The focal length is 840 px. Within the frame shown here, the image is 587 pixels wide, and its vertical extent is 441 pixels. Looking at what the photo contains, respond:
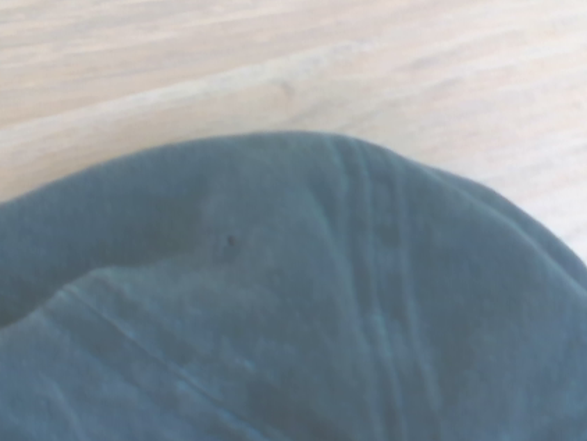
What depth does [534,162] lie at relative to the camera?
24.4 centimetres

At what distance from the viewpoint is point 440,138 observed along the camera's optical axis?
0.241m

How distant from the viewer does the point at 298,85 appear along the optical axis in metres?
0.238

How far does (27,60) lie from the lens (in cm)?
23.0

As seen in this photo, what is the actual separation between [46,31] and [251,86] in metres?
0.058

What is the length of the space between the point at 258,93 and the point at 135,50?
0.117ft

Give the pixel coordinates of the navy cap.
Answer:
(291, 338)

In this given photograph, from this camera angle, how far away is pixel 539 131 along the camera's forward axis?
0.244 metres

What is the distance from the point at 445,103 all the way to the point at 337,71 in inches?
1.27

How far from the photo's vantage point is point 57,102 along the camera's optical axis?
230 millimetres

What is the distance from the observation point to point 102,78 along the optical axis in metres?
0.232

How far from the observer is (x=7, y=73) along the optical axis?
230 millimetres

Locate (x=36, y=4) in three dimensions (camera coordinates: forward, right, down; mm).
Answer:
(231, -70, -59)

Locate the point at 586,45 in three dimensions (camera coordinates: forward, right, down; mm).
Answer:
(247, 84, -51)

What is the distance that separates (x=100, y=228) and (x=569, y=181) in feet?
0.438
